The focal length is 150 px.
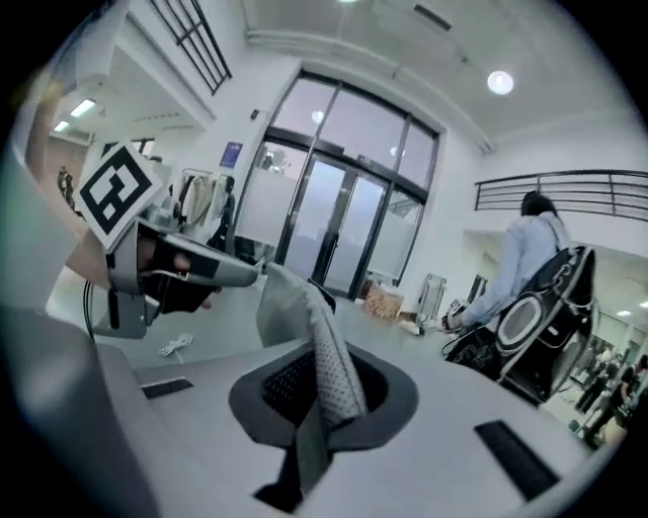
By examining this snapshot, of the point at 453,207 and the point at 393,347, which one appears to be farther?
the point at 453,207

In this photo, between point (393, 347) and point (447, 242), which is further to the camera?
point (447, 242)

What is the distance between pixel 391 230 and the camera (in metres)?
3.081

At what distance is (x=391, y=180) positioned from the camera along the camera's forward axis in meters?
2.768

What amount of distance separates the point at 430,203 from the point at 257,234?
3.645 meters

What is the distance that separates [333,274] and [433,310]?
2.484 metres

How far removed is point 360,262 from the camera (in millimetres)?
3105

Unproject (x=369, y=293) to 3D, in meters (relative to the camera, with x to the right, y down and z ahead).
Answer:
(0.846, 0.661, 3.041)

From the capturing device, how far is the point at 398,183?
9.192 feet

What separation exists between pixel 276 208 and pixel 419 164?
11.100ft

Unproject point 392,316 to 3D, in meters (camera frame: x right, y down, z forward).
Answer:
(1.309, 1.105, 2.881)

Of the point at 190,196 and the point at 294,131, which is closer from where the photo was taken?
the point at 190,196

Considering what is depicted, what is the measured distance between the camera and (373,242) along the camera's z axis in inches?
118.18

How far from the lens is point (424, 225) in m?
2.953

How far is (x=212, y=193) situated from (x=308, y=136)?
1.993 metres

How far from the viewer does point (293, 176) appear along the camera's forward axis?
2593 mm

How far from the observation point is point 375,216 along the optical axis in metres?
2.938

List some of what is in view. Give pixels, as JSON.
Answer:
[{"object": "textured grey sheet", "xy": [303, 315]}, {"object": "person", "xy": [521, 267]}]
